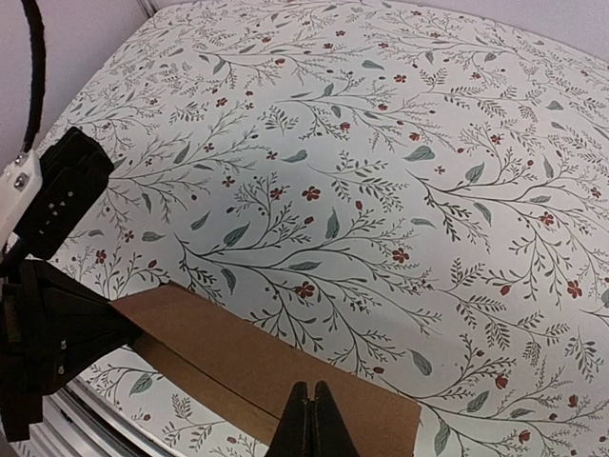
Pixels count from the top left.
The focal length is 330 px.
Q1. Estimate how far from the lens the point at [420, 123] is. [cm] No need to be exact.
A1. About 34 cm

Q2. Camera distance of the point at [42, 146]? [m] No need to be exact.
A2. About 0.47 m

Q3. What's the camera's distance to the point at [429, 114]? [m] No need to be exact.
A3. About 0.34 m

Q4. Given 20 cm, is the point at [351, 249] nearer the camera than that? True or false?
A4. False

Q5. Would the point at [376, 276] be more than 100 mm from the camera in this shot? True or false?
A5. True

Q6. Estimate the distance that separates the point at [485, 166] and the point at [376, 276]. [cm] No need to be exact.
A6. About 17 cm

